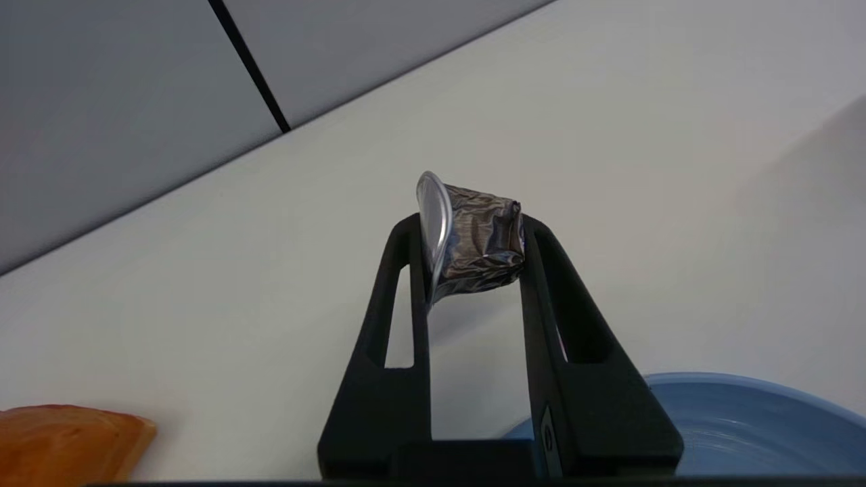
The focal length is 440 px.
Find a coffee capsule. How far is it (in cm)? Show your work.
Position in the image: (477, 245)
Endpoints: (422, 238), (521, 225)
Size in pixels = sqrt((521 - 422)^2 + (238 - 225)^2) = 100 px
Physical size: about 2.5 cm
Distance = focal length * physical size / size in pixels = 440 * 2.5 / 100 = 11.0 cm
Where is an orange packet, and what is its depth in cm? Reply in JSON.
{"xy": [68, 439], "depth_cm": 12.1}
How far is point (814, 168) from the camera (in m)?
0.193
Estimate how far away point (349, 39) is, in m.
0.176
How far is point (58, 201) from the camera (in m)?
0.163
